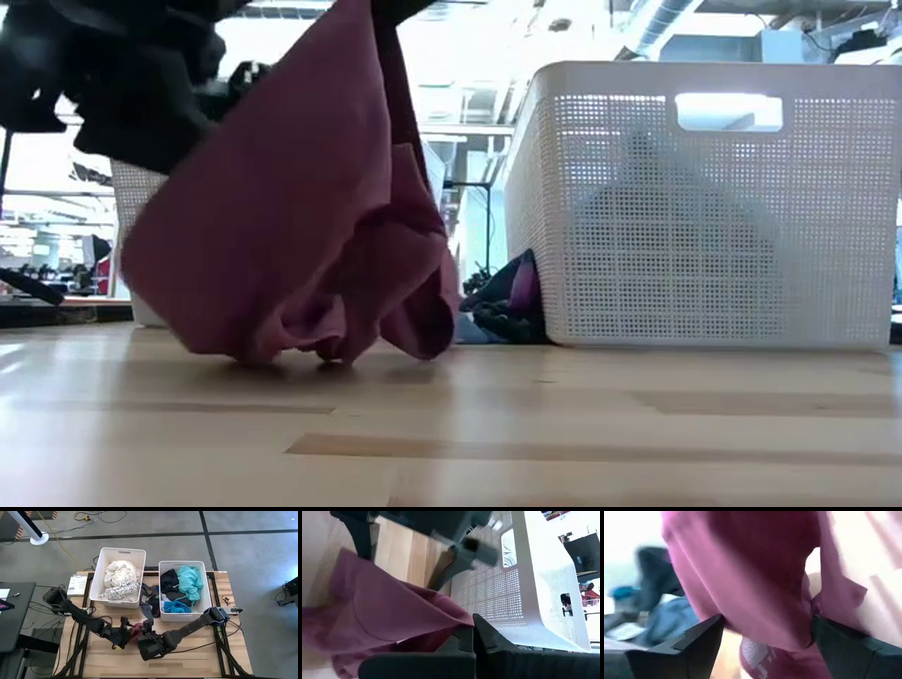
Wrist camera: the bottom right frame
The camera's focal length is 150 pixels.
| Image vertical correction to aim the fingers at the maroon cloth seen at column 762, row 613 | up |
